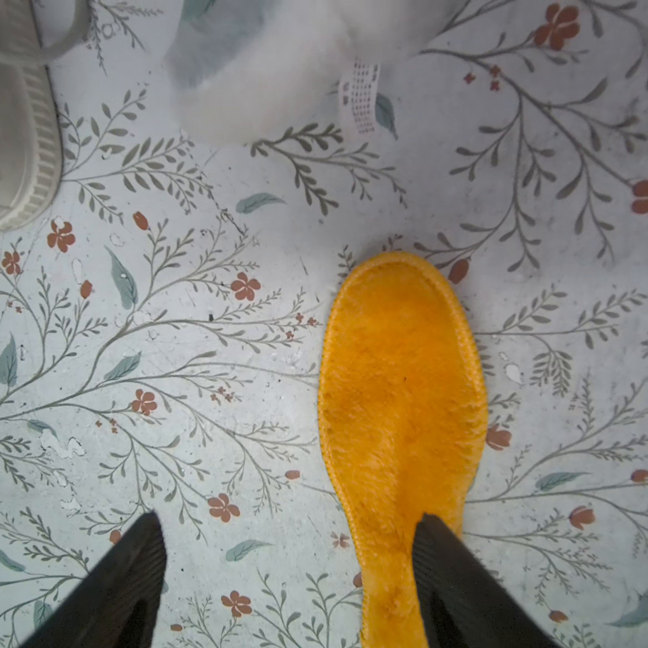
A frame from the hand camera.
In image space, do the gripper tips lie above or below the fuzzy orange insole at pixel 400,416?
below

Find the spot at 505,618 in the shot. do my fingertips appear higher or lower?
higher

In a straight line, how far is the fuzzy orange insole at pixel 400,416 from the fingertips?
10.0 cm

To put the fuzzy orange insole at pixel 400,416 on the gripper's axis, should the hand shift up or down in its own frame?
down

